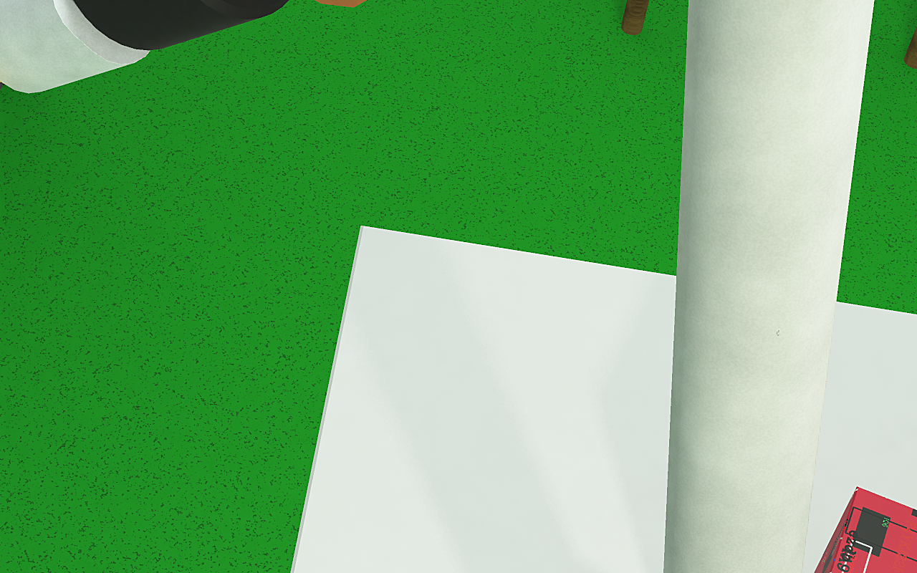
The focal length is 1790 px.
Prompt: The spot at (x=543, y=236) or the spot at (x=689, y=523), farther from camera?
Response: spot at (x=543, y=236)

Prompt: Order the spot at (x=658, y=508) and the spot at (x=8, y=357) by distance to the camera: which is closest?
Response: spot at (x=658, y=508)

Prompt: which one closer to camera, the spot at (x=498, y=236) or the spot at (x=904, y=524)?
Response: spot at (x=904, y=524)

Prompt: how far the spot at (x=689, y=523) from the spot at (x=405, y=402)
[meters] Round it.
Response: 0.46

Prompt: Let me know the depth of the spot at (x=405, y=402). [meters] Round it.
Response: 1.04

